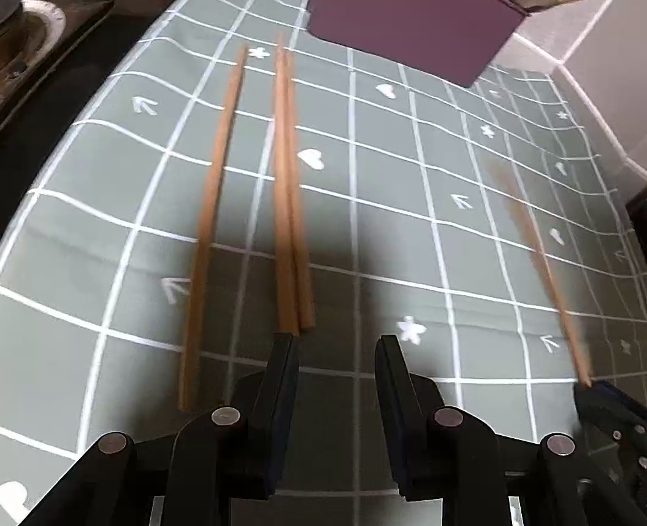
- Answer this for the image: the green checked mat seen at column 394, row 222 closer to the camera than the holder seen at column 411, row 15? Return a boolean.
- True
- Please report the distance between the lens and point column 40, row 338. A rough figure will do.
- Approx. 106 millimetres.
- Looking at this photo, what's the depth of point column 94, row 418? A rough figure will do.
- Approx. 105 millimetres.
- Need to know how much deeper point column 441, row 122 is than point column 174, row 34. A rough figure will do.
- Approx. 57 millimetres.
